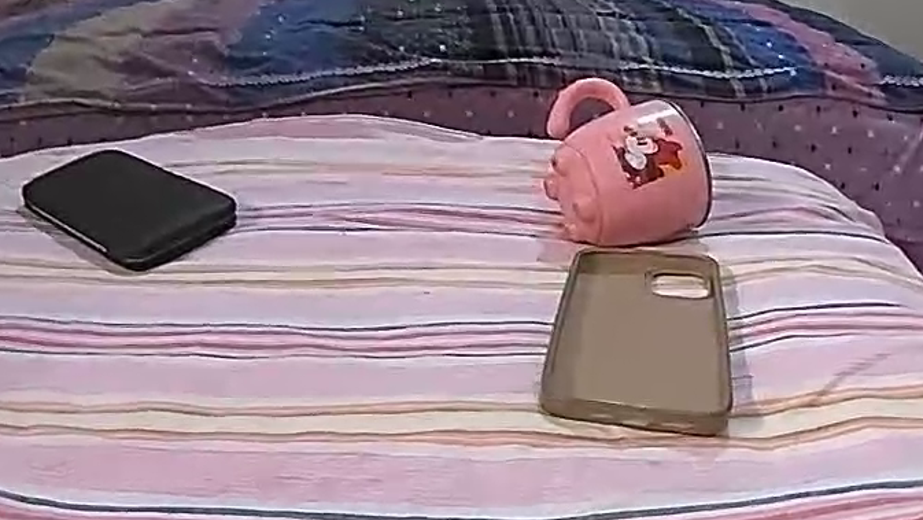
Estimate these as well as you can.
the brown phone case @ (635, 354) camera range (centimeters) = 36.2
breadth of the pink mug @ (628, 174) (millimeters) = 84
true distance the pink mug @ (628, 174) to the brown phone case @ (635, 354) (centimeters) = 11.9
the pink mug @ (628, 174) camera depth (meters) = 0.437
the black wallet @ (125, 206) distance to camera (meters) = 0.468
